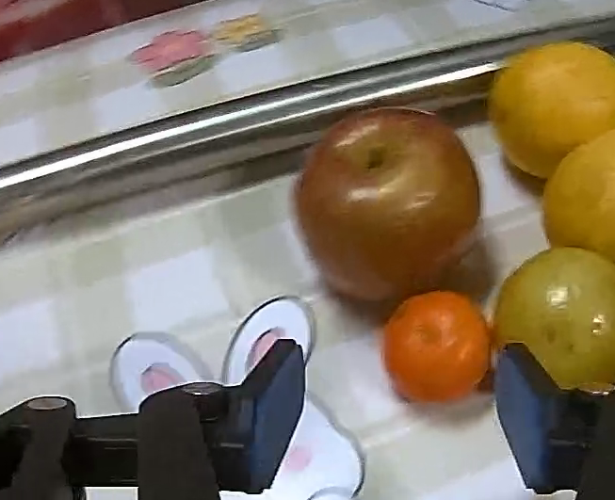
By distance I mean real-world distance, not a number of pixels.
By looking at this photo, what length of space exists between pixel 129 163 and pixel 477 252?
144 mm

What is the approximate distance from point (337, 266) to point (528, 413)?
0.119 metres

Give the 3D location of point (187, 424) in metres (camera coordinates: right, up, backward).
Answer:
(-0.017, -0.024, -0.096)

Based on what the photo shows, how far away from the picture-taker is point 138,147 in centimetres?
28.3

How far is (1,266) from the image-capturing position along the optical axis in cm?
28.0

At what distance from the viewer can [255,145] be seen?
289mm

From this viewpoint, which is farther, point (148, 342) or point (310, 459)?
point (148, 342)

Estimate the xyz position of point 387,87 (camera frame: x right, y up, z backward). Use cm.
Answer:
(3.3, 6.8, -28.9)

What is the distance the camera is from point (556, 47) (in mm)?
255

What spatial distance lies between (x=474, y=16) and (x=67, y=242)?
0.244 meters

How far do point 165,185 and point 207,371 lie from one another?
92 mm

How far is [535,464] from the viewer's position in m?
0.104

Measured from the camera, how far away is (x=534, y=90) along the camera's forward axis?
249 mm

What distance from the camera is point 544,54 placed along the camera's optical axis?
253mm

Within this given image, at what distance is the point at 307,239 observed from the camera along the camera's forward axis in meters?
0.228

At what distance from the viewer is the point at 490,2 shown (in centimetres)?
37.4

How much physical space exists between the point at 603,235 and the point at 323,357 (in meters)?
0.102

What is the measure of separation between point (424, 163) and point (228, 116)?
0.101 meters

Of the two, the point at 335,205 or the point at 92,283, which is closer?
the point at 335,205

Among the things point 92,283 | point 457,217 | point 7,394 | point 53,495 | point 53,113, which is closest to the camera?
point 53,495

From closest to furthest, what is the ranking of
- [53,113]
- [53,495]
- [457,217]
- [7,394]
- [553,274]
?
[53,495], [553,274], [457,217], [7,394], [53,113]

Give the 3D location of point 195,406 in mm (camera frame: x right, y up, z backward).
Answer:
(-17, -23, -103)
